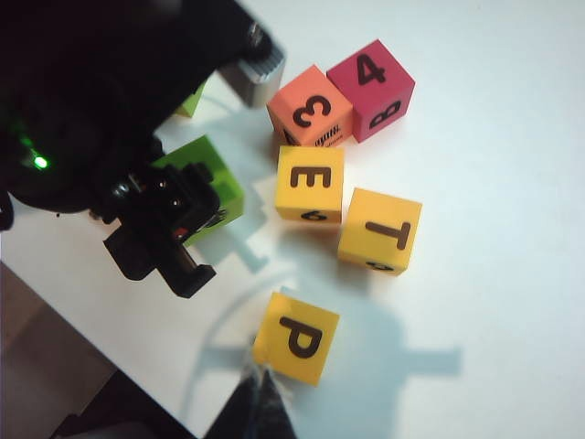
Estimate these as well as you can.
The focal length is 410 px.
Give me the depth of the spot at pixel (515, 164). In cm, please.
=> 35.5 centimetres
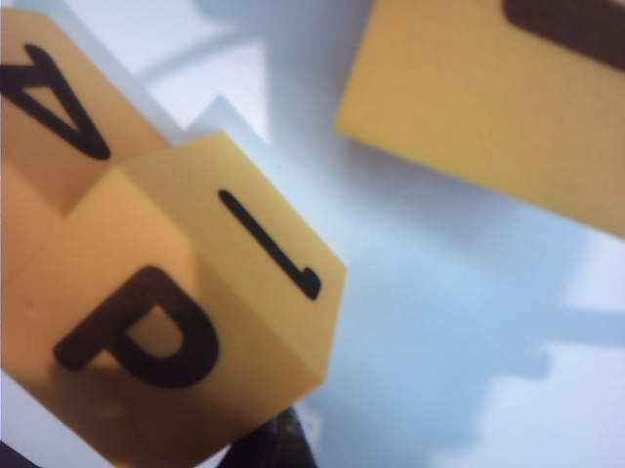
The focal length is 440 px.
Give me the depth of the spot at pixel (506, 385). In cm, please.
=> 13.2 centimetres
